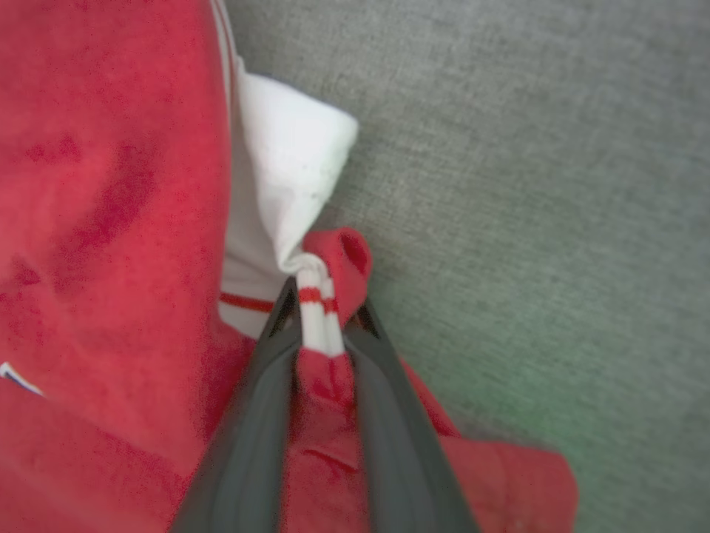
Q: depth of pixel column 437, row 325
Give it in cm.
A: 9.2 centimetres
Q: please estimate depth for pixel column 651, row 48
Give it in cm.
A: 7.7 centimetres
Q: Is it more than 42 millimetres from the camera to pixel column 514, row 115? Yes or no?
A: yes
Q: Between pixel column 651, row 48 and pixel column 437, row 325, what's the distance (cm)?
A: 7.4 centimetres
